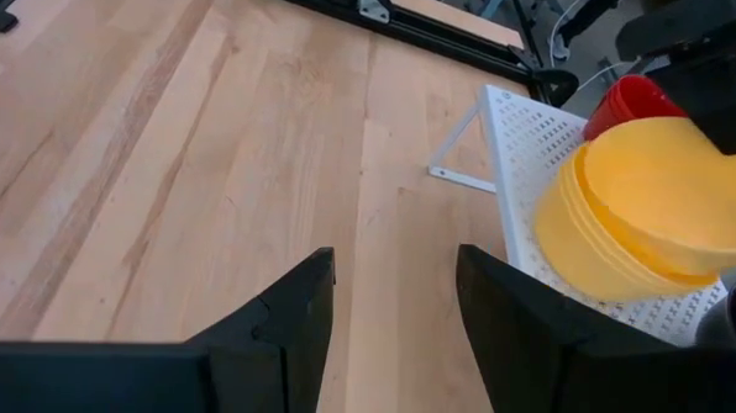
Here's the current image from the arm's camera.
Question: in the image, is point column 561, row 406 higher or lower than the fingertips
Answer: lower

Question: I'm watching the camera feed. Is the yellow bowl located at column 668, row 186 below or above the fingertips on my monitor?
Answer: above

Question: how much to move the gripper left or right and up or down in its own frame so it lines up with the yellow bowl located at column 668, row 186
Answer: right by 20.7 centimetres, down by 3.6 centimetres

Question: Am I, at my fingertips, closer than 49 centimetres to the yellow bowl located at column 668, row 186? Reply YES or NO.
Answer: YES

